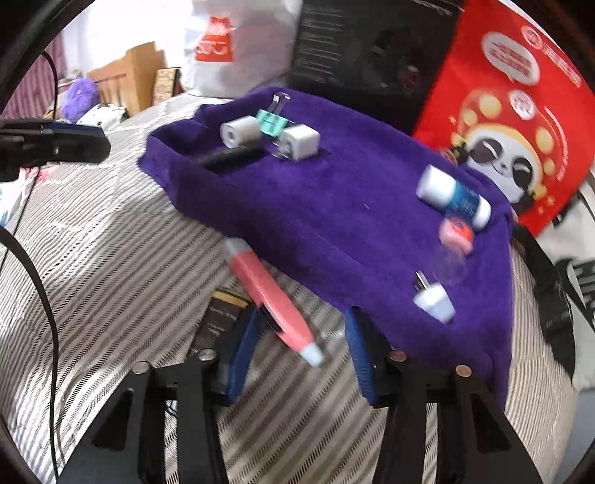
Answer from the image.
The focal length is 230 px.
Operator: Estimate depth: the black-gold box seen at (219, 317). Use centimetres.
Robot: Depth: 11.4 cm.
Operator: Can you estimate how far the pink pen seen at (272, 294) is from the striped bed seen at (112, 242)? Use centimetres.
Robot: ~14.2 cm
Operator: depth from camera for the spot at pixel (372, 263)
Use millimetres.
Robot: I'd say 153 mm.
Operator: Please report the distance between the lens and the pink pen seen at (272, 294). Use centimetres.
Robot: Roughly 12.0 cm.
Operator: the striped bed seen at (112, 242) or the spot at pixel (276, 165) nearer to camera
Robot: It's the striped bed seen at (112, 242).
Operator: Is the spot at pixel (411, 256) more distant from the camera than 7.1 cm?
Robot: Yes.
